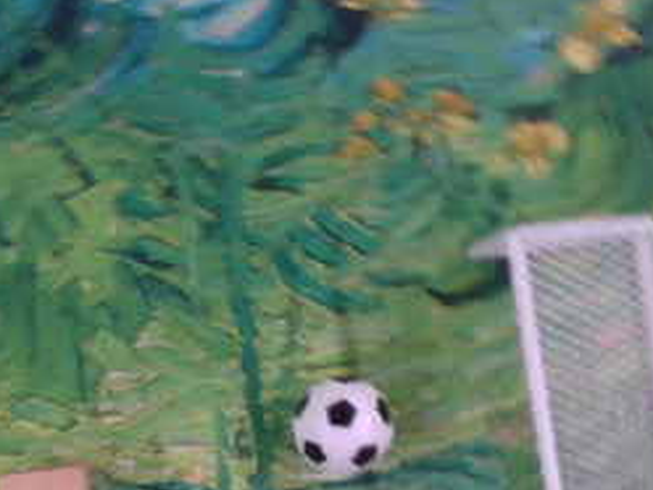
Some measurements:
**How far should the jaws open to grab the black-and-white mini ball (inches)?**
around 1.3 inches

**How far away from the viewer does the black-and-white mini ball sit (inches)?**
around 16.2 inches

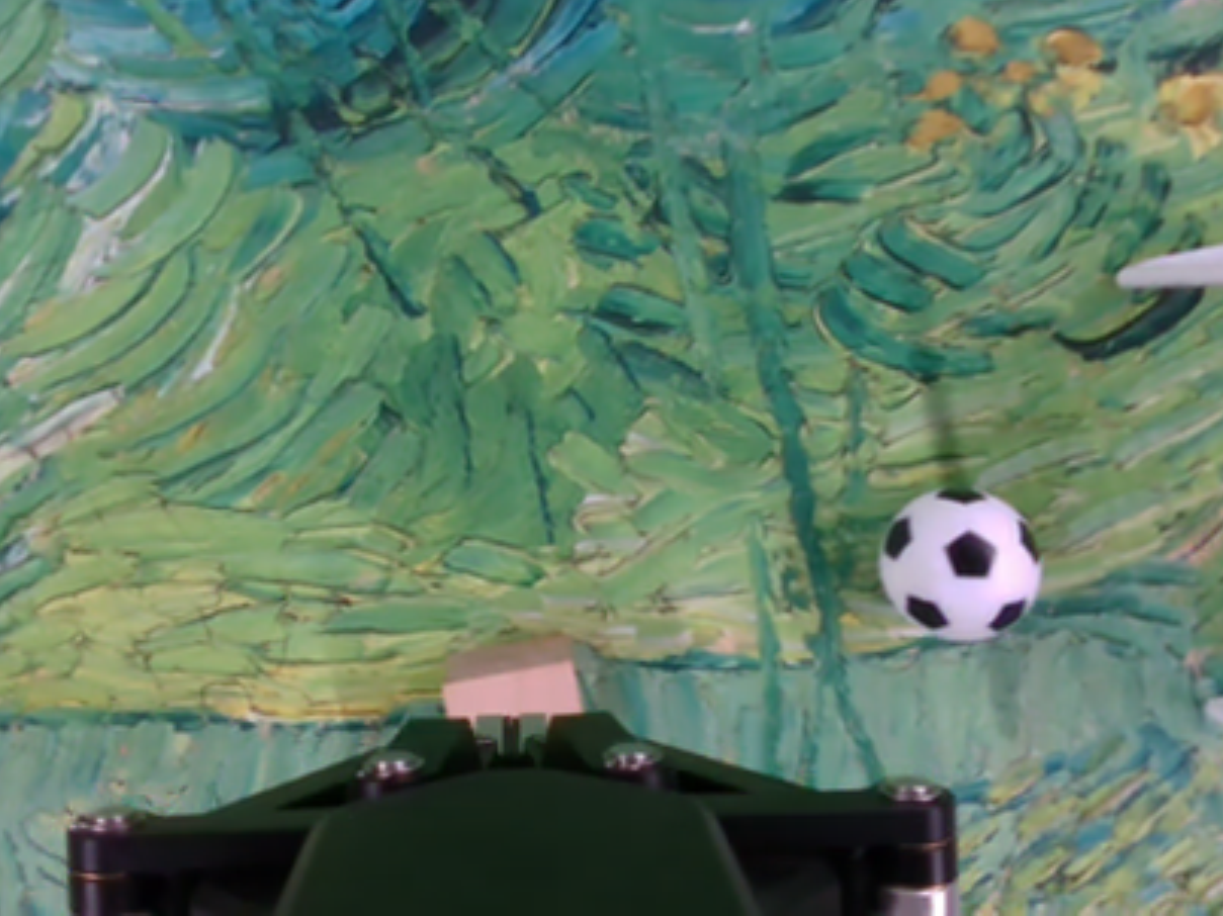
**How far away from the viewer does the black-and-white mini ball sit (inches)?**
around 12.2 inches

